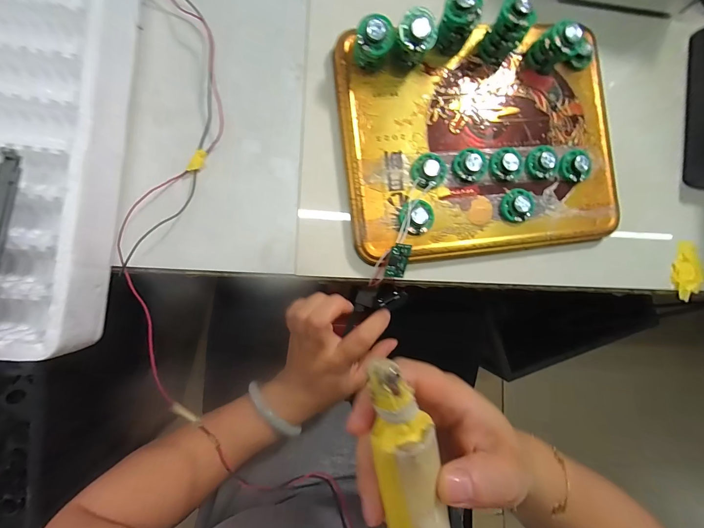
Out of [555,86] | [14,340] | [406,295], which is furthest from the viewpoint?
[406,295]

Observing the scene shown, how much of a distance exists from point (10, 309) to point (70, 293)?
0.068 metres

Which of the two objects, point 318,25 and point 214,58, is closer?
point 214,58

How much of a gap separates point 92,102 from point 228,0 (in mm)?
151

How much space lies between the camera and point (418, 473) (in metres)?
0.120

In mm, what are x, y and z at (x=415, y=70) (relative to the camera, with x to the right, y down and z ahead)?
(54, -163, 259)

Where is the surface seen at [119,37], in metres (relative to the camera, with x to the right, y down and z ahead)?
(-0.165, -0.160, 0.219)

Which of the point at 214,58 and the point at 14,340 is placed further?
the point at 214,58

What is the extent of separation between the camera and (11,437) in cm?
52.1

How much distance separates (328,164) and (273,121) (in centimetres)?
5.6

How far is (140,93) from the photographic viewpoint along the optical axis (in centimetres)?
23.8

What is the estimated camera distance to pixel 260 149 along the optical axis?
0.253 m

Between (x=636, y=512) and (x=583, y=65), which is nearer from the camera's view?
(x=636, y=512)

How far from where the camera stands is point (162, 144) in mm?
244

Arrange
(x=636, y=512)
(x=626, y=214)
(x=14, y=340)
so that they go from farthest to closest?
(x=626, y=214) > (x=636, y=512) > (x=14, y=340)

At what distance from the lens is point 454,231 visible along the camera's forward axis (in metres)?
0.257

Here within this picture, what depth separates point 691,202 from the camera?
0.299 meters

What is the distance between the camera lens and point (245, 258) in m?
0.247

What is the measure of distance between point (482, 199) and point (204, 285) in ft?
1.617

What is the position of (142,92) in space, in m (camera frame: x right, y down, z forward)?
(-0.162, -0.133, 0.238)

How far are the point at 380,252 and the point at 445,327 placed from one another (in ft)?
1.290

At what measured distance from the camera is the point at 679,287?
0.965 ft

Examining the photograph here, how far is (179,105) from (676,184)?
0.466 metres
